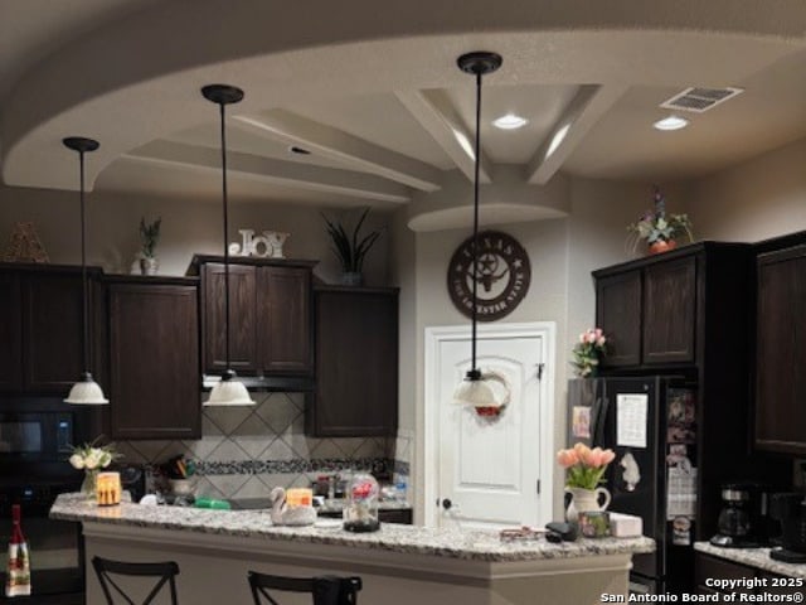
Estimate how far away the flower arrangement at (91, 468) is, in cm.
375.0
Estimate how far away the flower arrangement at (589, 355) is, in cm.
464.8
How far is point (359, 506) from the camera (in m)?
2.900
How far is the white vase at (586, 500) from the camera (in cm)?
276.4
